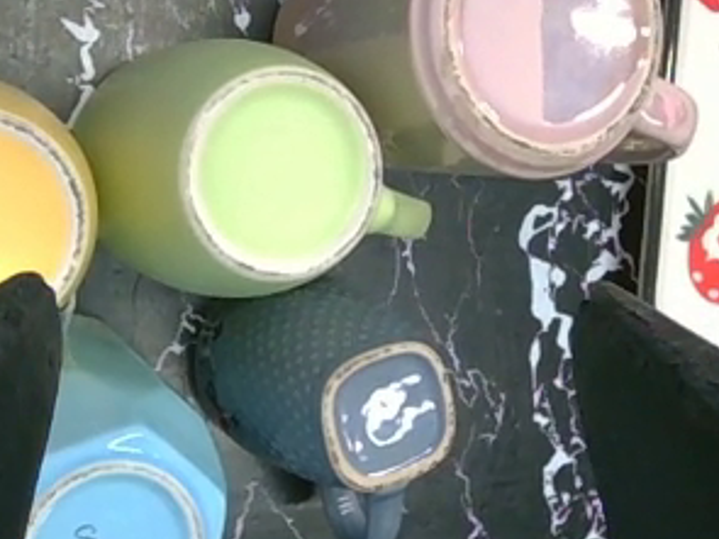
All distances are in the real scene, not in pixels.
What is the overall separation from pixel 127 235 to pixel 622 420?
20.2 centimetres

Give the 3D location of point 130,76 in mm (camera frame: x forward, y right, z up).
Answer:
(317, -70, 59)

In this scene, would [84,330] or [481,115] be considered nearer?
[481,115]

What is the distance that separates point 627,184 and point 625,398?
0.339 metres

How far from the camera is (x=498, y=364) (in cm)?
43.4

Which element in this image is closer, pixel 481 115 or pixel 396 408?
pixel 481 115

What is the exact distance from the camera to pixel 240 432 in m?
0.354

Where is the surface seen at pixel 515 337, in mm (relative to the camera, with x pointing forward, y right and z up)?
(436, 63, -27)

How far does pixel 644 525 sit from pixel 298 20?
0.269m

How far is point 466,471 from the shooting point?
0.434 metres

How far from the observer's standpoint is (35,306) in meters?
0.137

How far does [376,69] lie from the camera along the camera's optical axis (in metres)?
0.298

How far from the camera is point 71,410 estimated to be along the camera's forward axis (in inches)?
10.56

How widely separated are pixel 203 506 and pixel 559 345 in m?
0.214

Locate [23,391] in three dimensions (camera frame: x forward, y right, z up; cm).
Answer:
(13.3, -4.2, -1.5)

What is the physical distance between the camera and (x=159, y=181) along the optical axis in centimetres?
27.5

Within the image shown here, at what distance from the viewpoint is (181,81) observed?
28.1 cm

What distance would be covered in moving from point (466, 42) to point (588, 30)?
0.040 m

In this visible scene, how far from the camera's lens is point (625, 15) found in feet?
0.982

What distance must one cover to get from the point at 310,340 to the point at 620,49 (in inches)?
4.89
